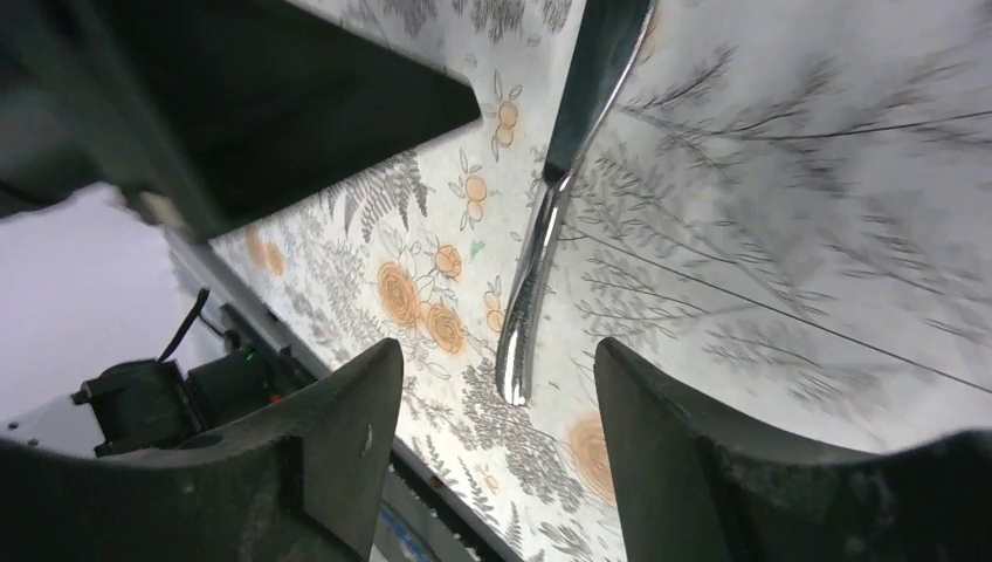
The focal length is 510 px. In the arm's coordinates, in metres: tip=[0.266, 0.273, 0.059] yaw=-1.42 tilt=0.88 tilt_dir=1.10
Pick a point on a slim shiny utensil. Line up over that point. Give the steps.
Slim shiny utensil: at (600, 38)
Spot straight below the gripper: (606, 293)
Offset right in the picture ≈ -0.008 m
Offset up in the picture ≈ 0.084 m
Picture right, in the arm's axes = (cos(yaw), sin(yaw)) = (cos(-1.42), sin(-1.42)) = (0.150, -0.989)
Picture up, in the arm's axes = (-sin(yaw), cos(yaw)) = (0.989, 0.150)
Move = offset right * picture right + offset up * picture up = -0.008 * (0.150, -0.989) + 0.084 * (0.989, 0.150) = (0.082, 0.021) m
Target = tip + move = (0.266, 0.273) + (0.082, 0.021) = (0.348, 0.294) m
Length of the move = sqrt(0.082^2 + 0.021^2) = 0.085 m
Lined up before the move (within 0.02 m)? 0.085 >= 0.02, so no
